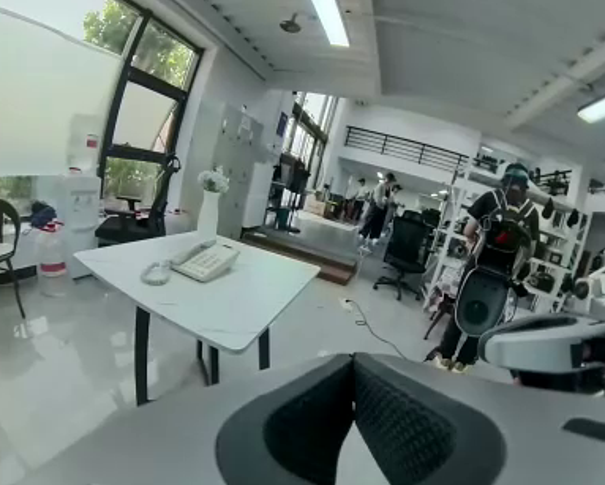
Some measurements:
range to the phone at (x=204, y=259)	0.82 meters
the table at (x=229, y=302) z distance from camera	0.66 meters
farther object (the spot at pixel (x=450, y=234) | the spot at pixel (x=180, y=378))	the spot at pixel (x=450, y=234)
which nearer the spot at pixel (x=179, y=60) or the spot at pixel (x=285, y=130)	the spot at pixel (x=179, y=60)
